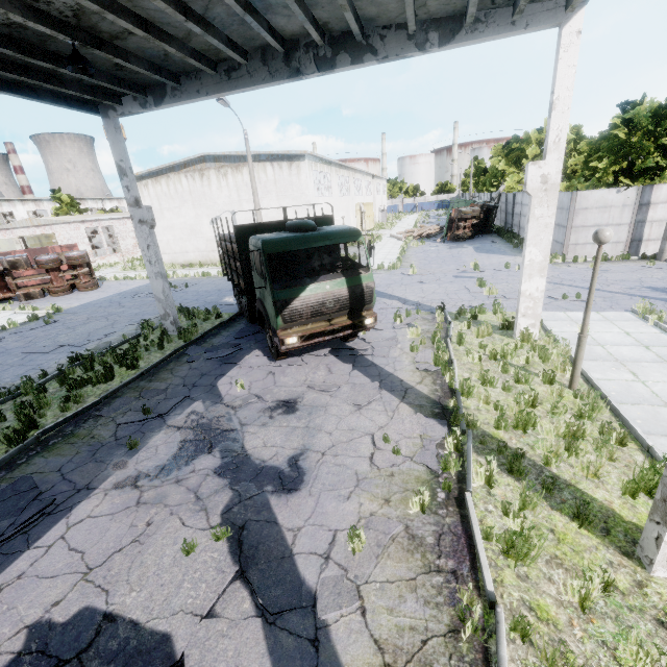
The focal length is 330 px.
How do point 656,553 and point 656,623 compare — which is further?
point 656,553

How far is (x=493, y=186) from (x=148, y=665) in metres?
56.5

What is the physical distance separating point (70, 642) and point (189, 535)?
150 cm

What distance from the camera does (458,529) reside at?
4.63 metres

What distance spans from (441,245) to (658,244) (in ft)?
46.9

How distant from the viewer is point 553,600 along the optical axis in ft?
12.3

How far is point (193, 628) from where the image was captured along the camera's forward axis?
3758 millimetres

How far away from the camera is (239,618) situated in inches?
152

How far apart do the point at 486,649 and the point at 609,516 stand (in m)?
2.65

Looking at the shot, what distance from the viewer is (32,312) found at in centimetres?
1927

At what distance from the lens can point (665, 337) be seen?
9422 mm

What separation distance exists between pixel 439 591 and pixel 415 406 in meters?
3.79

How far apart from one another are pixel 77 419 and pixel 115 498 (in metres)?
3.61

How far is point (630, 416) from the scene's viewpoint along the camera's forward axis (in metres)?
6.48

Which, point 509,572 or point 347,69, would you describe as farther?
point 347,69

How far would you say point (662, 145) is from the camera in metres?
16.8

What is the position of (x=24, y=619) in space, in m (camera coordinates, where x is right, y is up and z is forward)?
(-3.76, -3.48, 4.06)

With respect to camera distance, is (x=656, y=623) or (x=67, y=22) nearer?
(x=656, y=623)

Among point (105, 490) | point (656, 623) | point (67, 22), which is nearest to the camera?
point (656, 623)

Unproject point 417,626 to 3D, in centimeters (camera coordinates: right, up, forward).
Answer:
(91, -320, 363)

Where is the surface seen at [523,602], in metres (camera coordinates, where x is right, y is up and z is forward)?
(2.14, -3.03, 3.75)

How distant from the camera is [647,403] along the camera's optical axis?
22.2ft

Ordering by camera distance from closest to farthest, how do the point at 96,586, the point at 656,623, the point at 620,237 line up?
the point at 656,623, the point at 96,586, the point at 620,237
